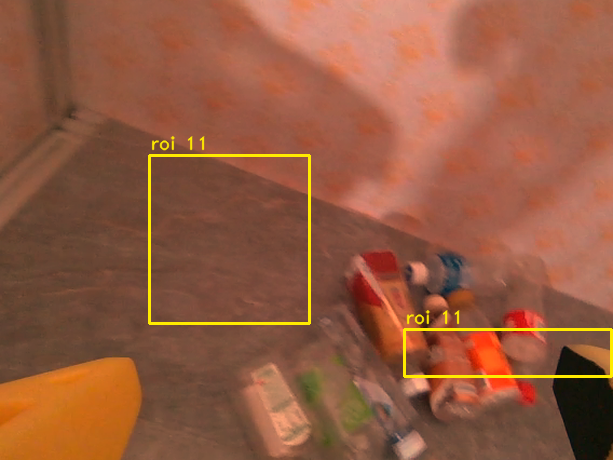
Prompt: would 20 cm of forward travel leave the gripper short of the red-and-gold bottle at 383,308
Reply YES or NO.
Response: YES.

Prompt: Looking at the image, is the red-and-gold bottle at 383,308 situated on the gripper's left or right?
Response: right

